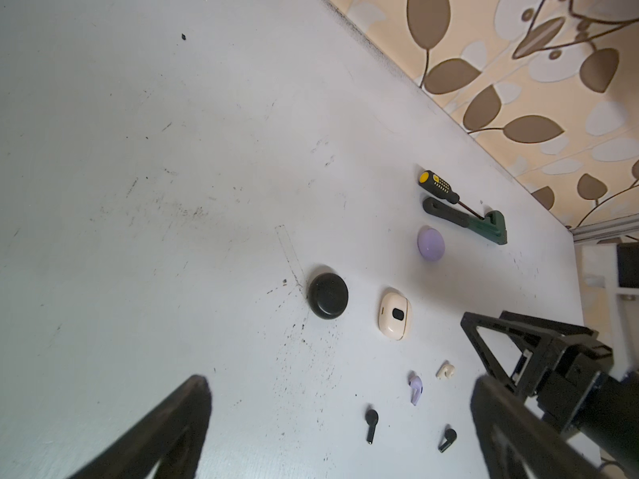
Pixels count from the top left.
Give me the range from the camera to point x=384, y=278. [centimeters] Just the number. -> 36.6
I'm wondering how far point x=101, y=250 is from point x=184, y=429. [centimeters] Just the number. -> 20.9
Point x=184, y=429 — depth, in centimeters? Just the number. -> 8.4
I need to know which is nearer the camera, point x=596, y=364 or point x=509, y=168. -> point x=596, y=364
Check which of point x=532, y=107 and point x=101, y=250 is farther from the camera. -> point x=532, y=107
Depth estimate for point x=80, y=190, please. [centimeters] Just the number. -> 23.9
